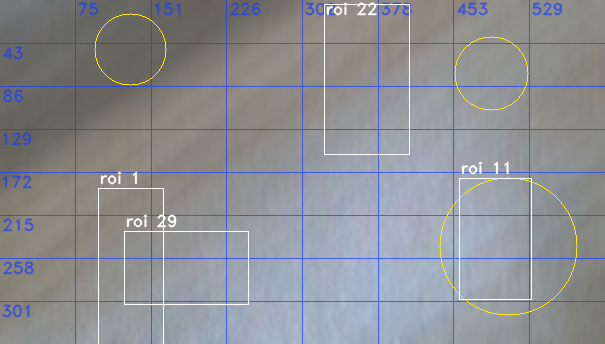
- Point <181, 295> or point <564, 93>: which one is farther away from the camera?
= point <564, 93>
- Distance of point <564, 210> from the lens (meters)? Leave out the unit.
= 0.132
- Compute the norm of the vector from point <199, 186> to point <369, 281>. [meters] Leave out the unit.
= 0.034
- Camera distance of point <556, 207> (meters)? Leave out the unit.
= 0.132
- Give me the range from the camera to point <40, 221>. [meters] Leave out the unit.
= 0.131
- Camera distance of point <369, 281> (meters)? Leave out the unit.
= 0.125
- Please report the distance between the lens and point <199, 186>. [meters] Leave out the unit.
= 0.135
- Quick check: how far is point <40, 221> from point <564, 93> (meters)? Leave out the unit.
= 0.097
